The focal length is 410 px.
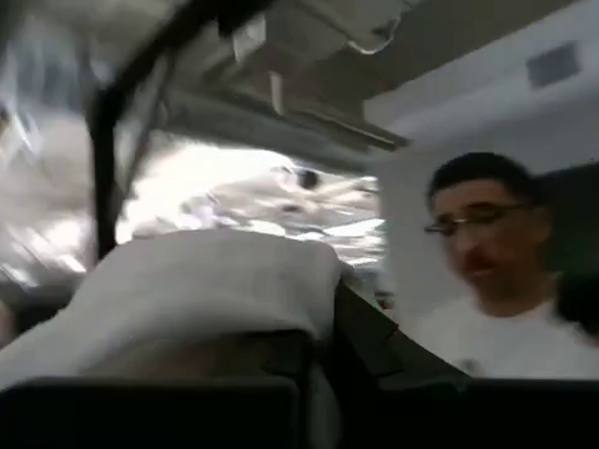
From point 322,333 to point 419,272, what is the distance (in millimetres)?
3585

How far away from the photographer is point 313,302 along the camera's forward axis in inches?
3.39

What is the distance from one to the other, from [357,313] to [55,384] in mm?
58

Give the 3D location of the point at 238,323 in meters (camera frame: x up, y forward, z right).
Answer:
(-0.020, 0.080, -0.012)

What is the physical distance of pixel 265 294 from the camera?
0.281 ft

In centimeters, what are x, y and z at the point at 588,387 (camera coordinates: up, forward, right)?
(-1.4, 3.7, 2.5)

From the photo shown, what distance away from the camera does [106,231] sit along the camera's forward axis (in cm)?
63.0

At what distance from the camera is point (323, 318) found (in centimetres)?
8.3

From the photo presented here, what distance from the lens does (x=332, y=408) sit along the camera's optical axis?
7.9 centimetres

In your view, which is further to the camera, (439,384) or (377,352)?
(377,352)

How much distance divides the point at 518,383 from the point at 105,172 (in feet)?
2.24

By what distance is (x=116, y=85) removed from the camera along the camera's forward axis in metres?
0.61

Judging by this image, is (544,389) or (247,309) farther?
(247,309)

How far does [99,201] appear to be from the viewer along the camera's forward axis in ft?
2.06

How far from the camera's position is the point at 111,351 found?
0.08 metres

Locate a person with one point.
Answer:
(499,287)

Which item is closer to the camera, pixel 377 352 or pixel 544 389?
pixel 544 389
